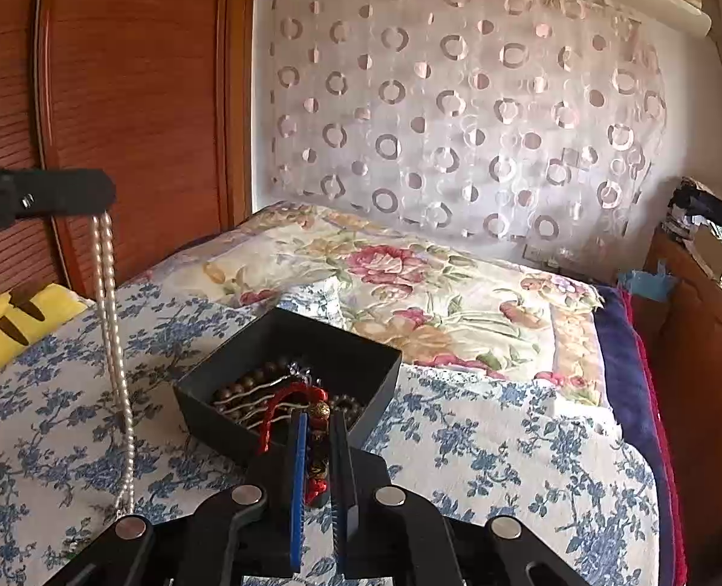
Q: Hey, which is nearer the camera, the spot at pixel column 37, row 392 or the spot at pixel column 528, row 132?
A: spot at pixel column 37, row 392
Q: Where along the depth axis is the spot at pixel column 404, row 48, counting from the camera, in cm? Just the number.
A: 171
Q: What's the depth to the spot at pixel column 442, row 234, in cm? Just the number.
A: 213
Q: Which is nearer to the camera, would you say: the spot at pixel column 487, row 305 or the spot at pixel column 386, row 524?
A: spot at pixel column 386, row 524
Q: Distance, the spot at pixel column 528, row 132 to the spot at pixel column 487, row 305, in cm? Just the number.
A: 121
